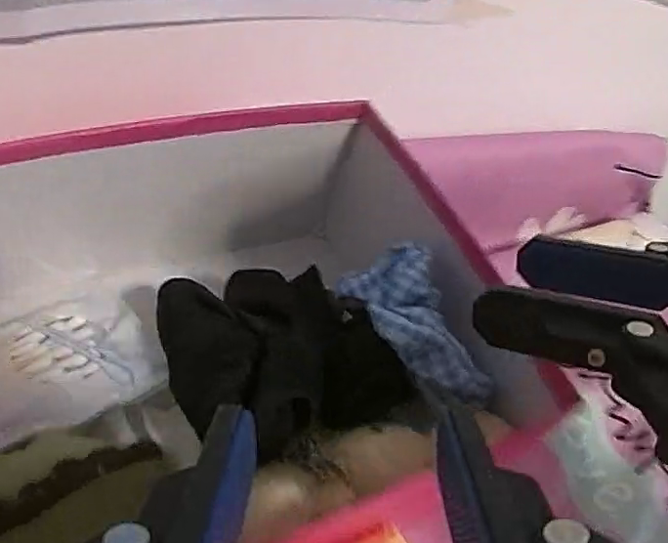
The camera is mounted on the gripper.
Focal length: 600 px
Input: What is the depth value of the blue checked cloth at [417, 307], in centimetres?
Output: 23.4 cm
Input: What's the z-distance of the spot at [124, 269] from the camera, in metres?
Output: 0.292 m
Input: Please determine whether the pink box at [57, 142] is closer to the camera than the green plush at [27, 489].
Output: no
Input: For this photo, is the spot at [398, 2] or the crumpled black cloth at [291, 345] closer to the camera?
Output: the crumpled black cloth at [291, 345]
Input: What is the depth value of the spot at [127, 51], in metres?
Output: 0.254 m
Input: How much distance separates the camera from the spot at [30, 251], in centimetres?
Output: 25.2 cm
